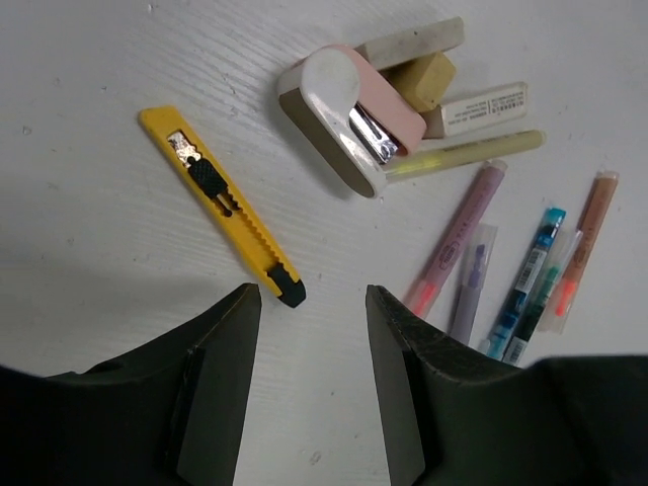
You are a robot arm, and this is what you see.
farther object (pixel (145, 211) | pixel (309, 339)) - pixel (309, 339)
the yellow utility knife distance from viewpoint - 6.5in
